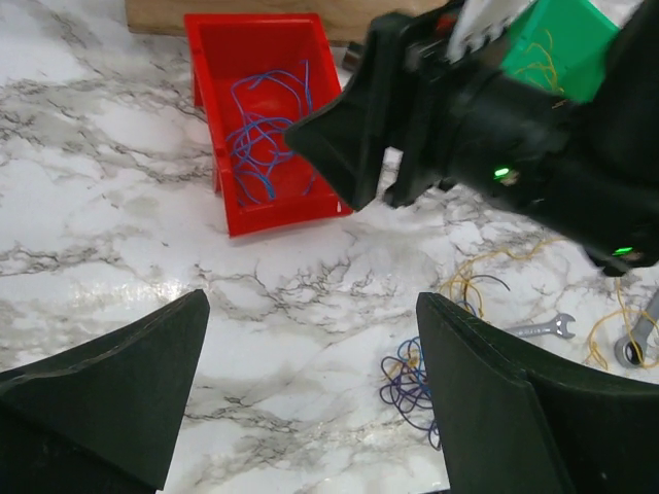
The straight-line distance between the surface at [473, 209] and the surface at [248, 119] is 26.9 centimeters.
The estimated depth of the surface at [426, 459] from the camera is 39.0 centimeters.
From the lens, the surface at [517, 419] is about 7.3 centimeters away.
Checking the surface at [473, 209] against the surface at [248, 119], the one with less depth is the surface at [248, 119].
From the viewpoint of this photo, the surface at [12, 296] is 31.4 centimeters away.
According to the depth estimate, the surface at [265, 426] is 35.1 centimeters from the camera.
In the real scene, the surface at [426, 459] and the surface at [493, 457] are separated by 35.0 centimeters, point to point.
